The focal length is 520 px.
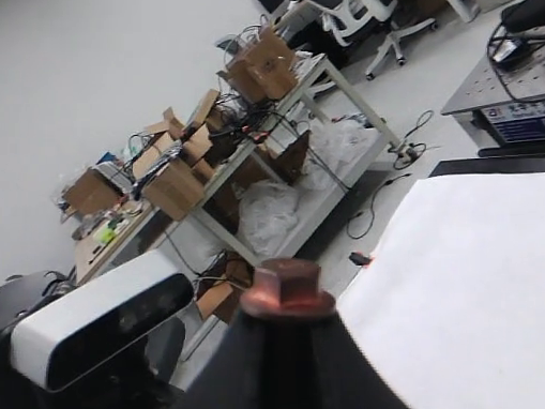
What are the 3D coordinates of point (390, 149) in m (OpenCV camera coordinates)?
(0.611, -0.286, 2.702)

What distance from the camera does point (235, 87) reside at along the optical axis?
2.671 meters

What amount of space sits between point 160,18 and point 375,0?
1.613 m

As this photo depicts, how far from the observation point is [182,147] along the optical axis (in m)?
2.420

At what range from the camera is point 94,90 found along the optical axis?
3819mm

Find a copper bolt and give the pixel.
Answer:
(287, 287)

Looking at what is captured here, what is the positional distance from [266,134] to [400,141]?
27.09 inches

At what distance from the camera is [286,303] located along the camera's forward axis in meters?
0.096

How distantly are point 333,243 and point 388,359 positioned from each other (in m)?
1.993

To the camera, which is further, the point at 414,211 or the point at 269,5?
the point at 269,5

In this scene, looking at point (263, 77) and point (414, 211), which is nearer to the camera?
point (414, 211)

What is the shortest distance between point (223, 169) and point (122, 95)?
187.0cm

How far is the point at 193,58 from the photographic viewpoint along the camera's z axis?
13.504 ft

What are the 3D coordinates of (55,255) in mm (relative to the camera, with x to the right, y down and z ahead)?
(-1527, 357, 3737)

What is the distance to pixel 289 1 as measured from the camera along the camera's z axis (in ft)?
14.586

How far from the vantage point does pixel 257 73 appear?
2.512 meters

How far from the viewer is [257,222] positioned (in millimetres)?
2571

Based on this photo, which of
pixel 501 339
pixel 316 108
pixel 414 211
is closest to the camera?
pixel 501 339
